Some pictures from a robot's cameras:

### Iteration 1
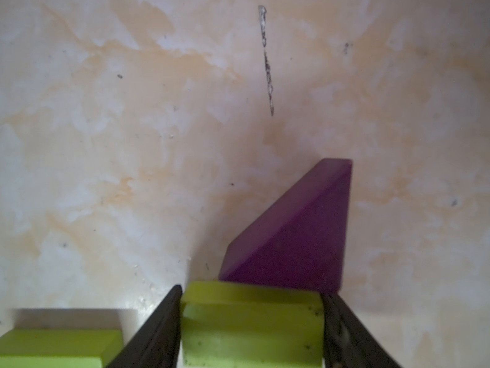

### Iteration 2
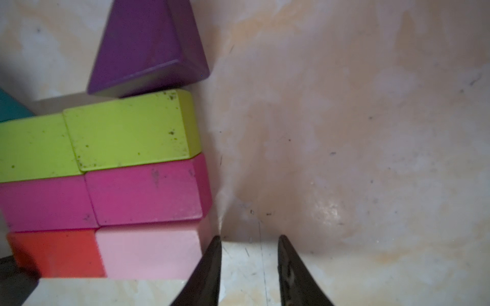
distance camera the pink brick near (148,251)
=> Around 0.093m.
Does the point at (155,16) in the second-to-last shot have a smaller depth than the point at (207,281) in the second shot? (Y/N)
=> N.
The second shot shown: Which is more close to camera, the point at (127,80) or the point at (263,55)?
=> The point at (127,80).
